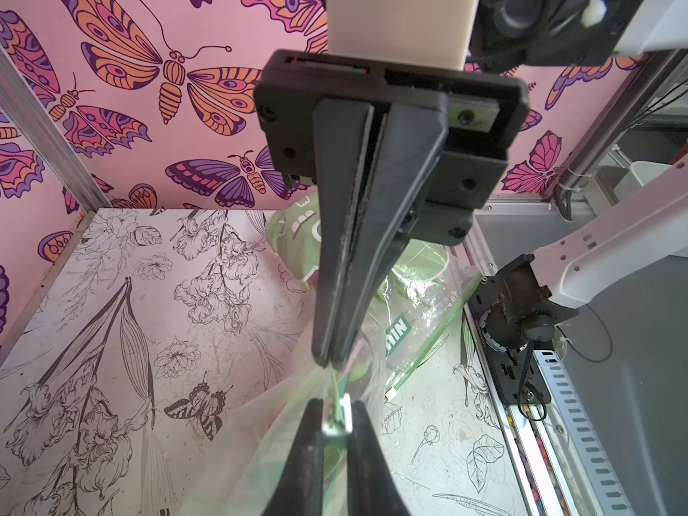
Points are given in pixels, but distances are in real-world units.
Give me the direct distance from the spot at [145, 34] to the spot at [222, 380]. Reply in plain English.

It comes to 47.9 cm.

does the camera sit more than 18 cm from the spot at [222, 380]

Yes.

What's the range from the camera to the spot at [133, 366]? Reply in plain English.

Approximately 41.7 cm.

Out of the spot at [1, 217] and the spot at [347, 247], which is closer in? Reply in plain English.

The spot at [347, 247], by the look of it.

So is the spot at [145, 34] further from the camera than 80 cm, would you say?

No.

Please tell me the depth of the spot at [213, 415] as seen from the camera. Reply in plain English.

Close to 39.0 cm.

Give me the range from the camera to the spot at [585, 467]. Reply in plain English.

Estimated at 38.9 cm.

